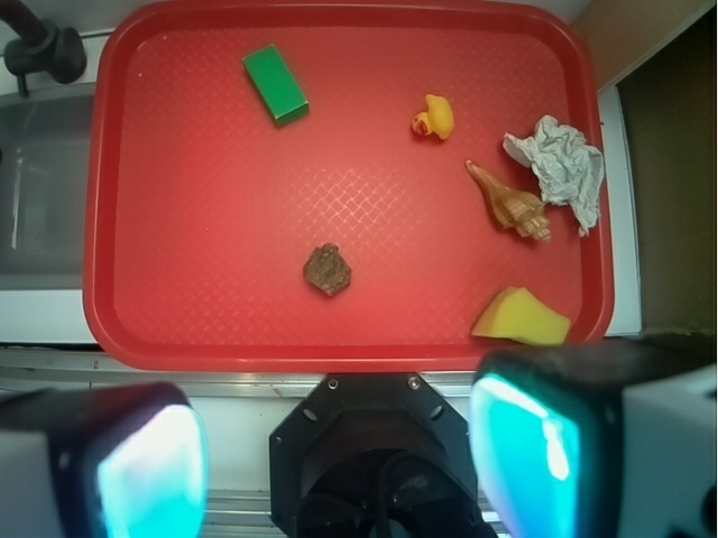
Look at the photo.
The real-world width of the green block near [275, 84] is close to 3.1 centimeters.
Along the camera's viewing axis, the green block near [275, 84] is 29.4 centimeters out.
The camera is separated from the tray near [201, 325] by 28.9 centimeters.
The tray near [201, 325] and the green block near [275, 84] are 20.2 centimeters apart.
